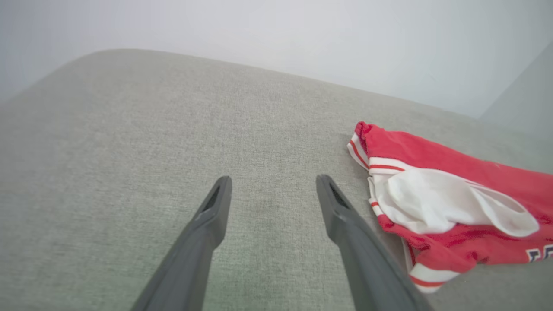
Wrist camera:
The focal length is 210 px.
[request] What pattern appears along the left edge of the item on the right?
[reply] Red and white stripes
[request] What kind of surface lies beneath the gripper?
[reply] A plain grey, fabric-like surface
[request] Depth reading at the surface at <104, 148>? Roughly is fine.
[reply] 191 millimeters
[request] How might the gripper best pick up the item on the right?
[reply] Pinch a raised fold and lift gently
